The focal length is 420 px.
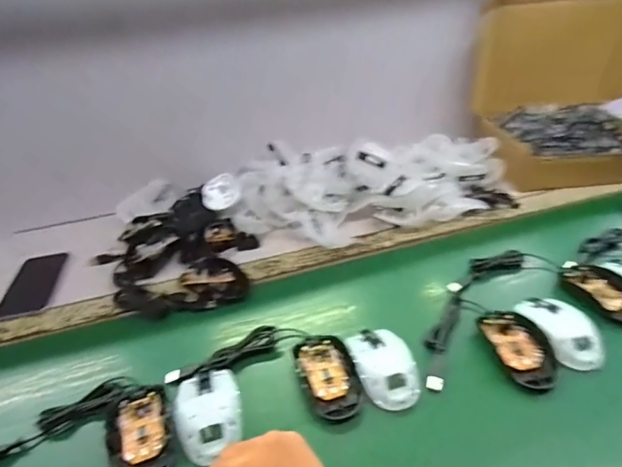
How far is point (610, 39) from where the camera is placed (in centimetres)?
85.5

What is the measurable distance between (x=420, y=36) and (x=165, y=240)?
2.595ft

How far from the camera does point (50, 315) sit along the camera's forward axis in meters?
0.530

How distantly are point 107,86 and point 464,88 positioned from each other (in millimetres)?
721

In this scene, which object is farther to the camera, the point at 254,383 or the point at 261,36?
the point at 261,36

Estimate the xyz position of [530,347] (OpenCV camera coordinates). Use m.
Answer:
(0.241, 0.125, 0.459)

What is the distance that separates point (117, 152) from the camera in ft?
2.174

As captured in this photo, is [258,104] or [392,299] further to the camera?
[258,104]

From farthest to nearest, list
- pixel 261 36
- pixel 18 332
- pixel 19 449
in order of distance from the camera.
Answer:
pixel 261 36 → pixel 18 332 → pixel 19 449

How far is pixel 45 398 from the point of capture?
1.678 feet

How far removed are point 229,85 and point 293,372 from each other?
1.952 feet

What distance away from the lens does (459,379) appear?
17.56 inches

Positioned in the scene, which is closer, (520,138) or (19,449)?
(19,449)

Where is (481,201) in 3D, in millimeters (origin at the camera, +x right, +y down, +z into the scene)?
(290, -53, 719)

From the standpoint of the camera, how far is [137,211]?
30.03 inches

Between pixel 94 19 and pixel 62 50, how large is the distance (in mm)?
67

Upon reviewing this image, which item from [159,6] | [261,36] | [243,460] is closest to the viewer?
[243,460]

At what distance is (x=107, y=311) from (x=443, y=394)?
0.427m

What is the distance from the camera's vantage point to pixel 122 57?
574 millimetres

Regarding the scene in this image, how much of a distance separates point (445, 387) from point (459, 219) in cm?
31.8

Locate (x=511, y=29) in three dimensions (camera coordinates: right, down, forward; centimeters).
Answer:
(40.1, -40.9, 86.2)

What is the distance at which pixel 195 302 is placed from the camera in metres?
0.556

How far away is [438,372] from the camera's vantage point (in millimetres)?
450
